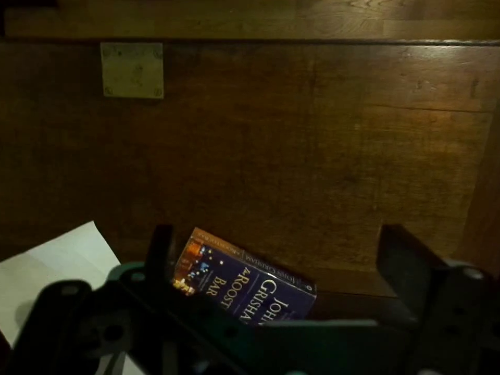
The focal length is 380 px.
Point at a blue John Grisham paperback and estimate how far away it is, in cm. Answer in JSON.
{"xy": [264, 296], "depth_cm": 52.4}
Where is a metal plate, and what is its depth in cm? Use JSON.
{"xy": [132, 60], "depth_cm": 47.6}
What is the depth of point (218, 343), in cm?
8.1
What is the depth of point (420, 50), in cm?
43.3
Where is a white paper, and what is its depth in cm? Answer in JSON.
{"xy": [74, 257], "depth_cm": 57.7}
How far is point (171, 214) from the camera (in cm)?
53.5
